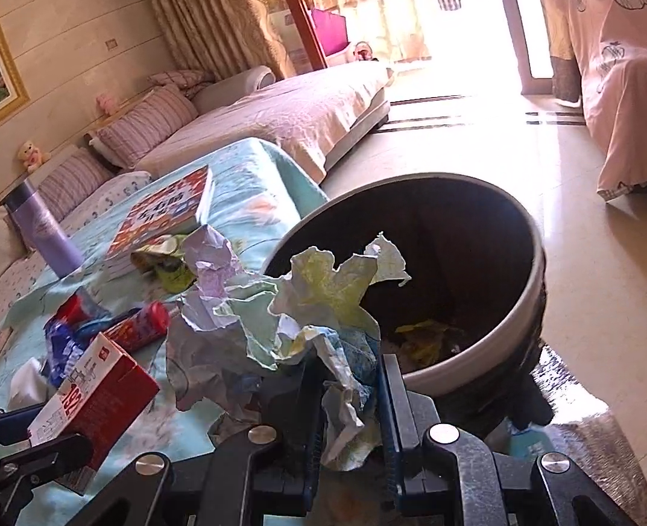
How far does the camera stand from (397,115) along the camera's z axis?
204.7 cm

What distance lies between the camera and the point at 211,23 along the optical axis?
2.234m

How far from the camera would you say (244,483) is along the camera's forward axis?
0.202ft

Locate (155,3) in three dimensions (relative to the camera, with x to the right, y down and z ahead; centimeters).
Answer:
(-141.6, -211.7, 226.0)

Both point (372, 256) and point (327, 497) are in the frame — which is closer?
point (372, 256)

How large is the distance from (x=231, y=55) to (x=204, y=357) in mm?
2836

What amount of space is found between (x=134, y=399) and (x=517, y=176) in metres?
1.320

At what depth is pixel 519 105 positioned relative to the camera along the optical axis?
5.477 ft

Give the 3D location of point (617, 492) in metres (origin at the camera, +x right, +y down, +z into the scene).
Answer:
(0.319, 0.254, 0.250)

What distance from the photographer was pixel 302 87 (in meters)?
1.700

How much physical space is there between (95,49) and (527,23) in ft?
9.621

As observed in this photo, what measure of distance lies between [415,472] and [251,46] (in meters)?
2.747

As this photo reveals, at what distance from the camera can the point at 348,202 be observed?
1.057 ft

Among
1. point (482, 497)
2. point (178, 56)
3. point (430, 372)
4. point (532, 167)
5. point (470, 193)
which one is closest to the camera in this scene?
point (482, 497)

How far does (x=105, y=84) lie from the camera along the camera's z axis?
7.343 feet

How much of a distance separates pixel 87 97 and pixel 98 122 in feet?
0.738

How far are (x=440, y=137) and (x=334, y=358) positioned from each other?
1.746 m

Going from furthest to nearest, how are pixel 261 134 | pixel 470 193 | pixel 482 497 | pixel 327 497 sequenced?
pixel 261 134 → pixel 470 193 → pixel 327 497 → pixel 482 497

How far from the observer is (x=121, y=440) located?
0.231 m

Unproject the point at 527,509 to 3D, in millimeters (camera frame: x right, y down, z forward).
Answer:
(41, 51, 55)

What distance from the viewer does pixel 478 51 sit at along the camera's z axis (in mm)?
2626

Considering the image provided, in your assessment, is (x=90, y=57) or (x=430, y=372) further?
(x=90, y=57)

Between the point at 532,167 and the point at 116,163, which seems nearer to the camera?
the point at 532,167
